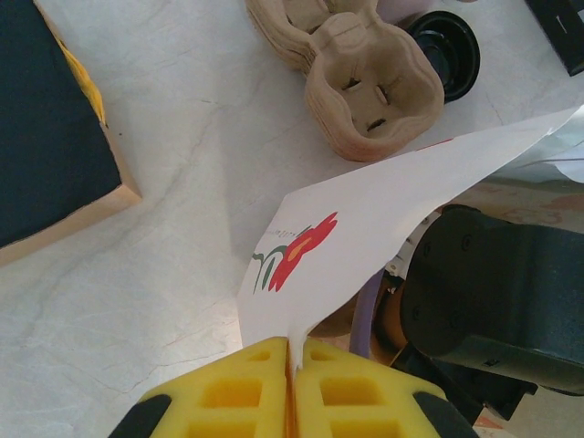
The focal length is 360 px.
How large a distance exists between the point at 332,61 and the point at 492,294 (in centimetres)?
25.4

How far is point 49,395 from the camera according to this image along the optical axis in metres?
0.305

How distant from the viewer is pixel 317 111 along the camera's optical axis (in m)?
0.312

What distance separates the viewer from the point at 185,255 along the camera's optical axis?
339 mm

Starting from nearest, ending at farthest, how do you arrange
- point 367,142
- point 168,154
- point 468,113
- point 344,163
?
point 367,142
point 168,154
point 344,163
point 468,113

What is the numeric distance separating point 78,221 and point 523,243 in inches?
12.53

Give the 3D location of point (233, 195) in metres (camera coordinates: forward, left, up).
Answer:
(0.354, 0.053, 0.024)

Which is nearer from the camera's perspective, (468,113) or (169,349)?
(169,349)

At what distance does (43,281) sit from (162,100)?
20.3cm

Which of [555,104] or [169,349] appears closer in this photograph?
[169,349]

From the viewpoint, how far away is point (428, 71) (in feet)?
1.022

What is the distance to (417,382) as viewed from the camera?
66 mm

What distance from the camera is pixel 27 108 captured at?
0.302m

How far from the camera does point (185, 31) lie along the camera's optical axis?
14.76 inches

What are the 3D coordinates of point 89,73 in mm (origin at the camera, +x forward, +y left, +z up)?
(354, 197, 146)

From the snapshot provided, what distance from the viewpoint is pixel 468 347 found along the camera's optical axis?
4.46 inches

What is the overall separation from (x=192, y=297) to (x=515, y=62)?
1.498ft
